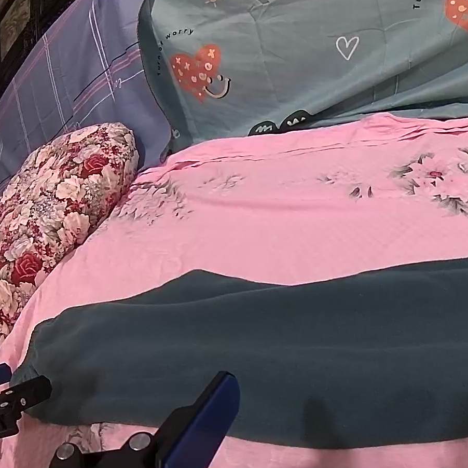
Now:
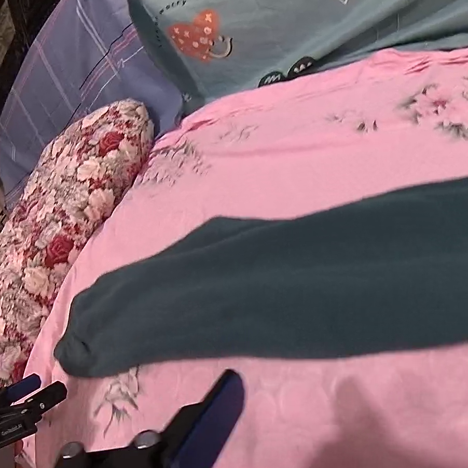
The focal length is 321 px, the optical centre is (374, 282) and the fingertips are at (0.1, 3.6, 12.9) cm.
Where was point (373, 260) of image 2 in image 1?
[374, 342]
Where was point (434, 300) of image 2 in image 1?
[442, 390]
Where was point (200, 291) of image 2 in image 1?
[175, 352]
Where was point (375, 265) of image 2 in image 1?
[377, 348]
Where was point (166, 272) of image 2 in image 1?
[138, 322]
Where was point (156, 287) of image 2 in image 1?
[126, 337]
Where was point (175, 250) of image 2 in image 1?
[149, 299]
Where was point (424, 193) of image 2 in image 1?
[428, 272]
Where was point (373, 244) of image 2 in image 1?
[374, 324]
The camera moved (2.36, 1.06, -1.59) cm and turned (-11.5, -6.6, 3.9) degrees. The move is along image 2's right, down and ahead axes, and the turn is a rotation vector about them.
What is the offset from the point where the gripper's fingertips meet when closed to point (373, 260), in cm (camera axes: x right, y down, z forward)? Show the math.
Match in image 1: (374, 342)
Lens distortion: small
Corrected for the turn = (374, 342) rotated by (11.5, 6.6, -3.9) degrees = (413, 276)
Shift in x = 413 - 373 = 40 px
Pixels from centre = 413 - 374 = 39 px
Depth = (focal length × move right - pixels from centre × move ahead) / shift = (321 × 2.36 - 39 × (-1.59)) / 40 = (757.56 - (-62.01)) / 40 = 819.57 / 40 = 20.5 cm
Right of the camera = (x - centre x) × depth / focal length = (373 - 374) × 20.5 / 321 = -0.1 cm
Down from the camera = (y - centre y) × depth / focal length = (260 - 282) × 20.5 / 321 = -1.4 cm
From the fingertips = (right, down, depth) - fingertips = (-0.1, -1.4, 20.5) - (0.1, 3.6, 12.9) = (-0.2, -5.0, 7.6) cm
Between the fingers? no
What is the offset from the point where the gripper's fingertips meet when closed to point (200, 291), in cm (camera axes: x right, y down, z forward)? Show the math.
Match in image 1: (175, 352)
Lens distortion: too large to triangulate
Depth by eye ≈ 23.3 cm
Right of the camera ≈ -14.2 cm
Down from the camera ≈ 0.7 cm
From the fingertips = (right, down, depth) - fingertips = (-14.2, 0.7, 23.3) - (0.1, 3.6, 12.9) = (-14.3, -2.9, 10.4) cm
Between the fingers? no
